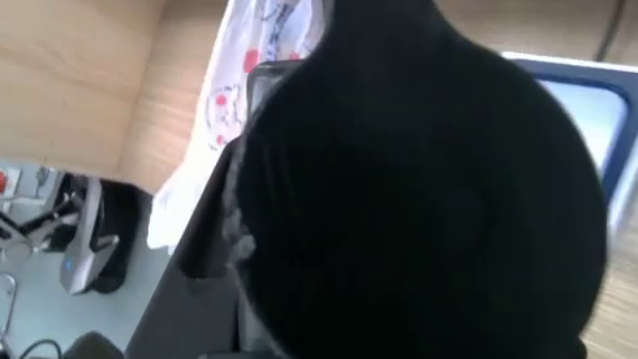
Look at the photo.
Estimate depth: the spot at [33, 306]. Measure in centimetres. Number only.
204.4
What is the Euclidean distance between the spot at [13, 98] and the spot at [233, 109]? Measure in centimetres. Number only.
34.5
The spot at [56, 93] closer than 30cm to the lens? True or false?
false
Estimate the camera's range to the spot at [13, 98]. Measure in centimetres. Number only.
54.4
